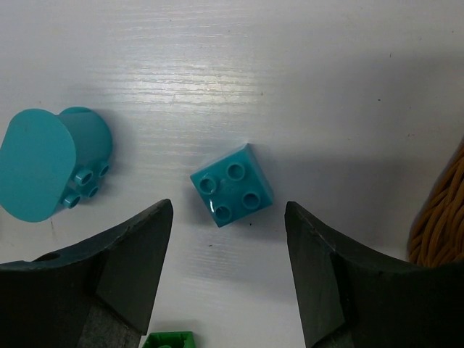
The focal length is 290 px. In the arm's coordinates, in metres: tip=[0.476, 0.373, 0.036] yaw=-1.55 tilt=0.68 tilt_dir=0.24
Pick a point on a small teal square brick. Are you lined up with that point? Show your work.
Small teal square brick: at (232, 193)
Spot straight below the gripper: (227, 207)
Offset right in the image ~ 0.004 m
Offset up in the image ~ 0.009 m
Image right, in the arm's axes = (cos(yaw), sin(yaw)) = (cos(-1.55), sin(-1.55)) = (0.021, -1.000)
Image up, in the arm's axes = (-sin(yaw), cos(yaw)) = (1.000, 0.021)
Move = offset right * image right + offset up * image up = 0.004 * (0.021, -1.000) + 0.009 * (1.000, 0.021) = (0.009, -0.004) m
Target = tip + move = (0.476, 0.373) + (0.009, -0.004) = (0.485, 0.369) m
Length of the move = sqrt(0.009**2 + (-0.004)**2) = 0.010 m
Lined up (within 0.02 m)? 0.010 < 0.02, so yes
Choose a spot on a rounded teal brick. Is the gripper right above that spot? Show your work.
Rounded teal brick: at (51, 164)
Spot straight below the gripper: (227, 207)
Offset right in the image ~ -0.080 m
Offset up in the image ~ 0.025 m
Image right, in the arm's axes = (cos(yaw), sin(yaw)) = (cos(-1.55), sin(-1.55)) = (0.021, -1.000)
Image up, in the arm's axes = (-sin(yaw), cos(yaw)) = (1.000, 0.021)
Move = offset right * image right + offset up * image up = -0.080 * (0.021, -1.000) + 0.025 * (1.000, 0.021) = (0.023, 0.081) m
Target = tip + move = (0.476, 0.373) + (0.023, 0.081) = (0.499, 0.454) m
Length of the move = sqrt(0.023**2 + 0.081**2) = 0.084 m
Lined up (within 0.02 m)? 0.084 >= 0.02, so no
